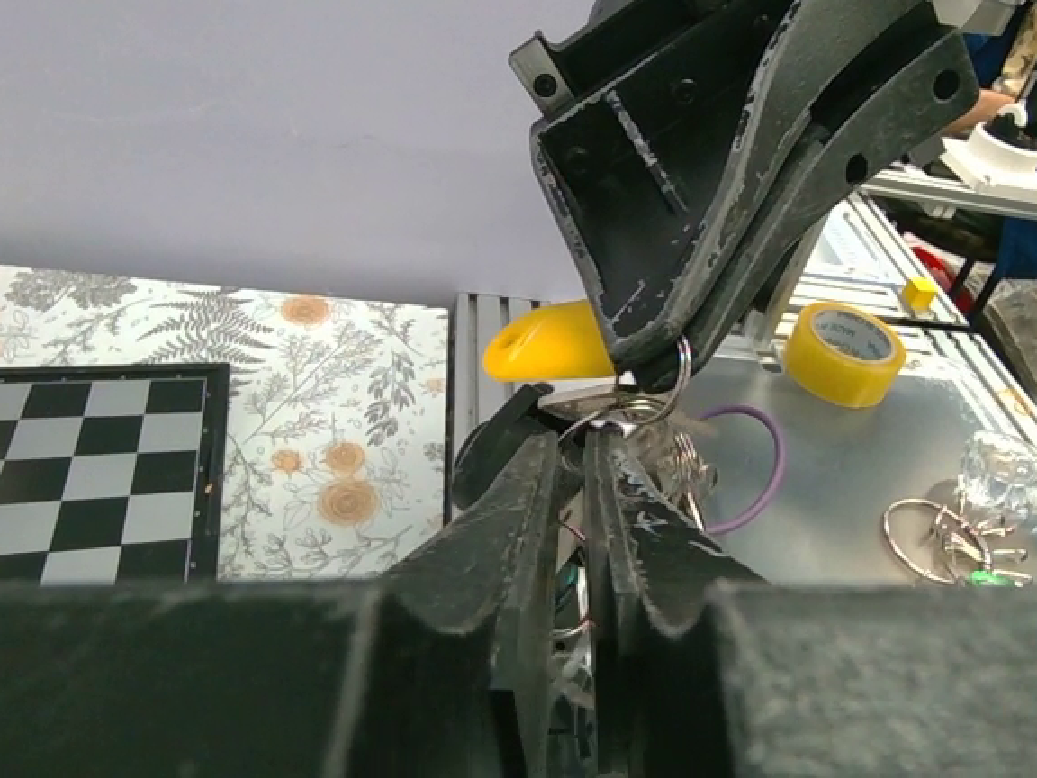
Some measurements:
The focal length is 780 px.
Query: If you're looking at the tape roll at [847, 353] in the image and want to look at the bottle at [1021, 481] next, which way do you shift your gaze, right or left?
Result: Right.
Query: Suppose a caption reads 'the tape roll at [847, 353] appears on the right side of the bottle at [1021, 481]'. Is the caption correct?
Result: No.
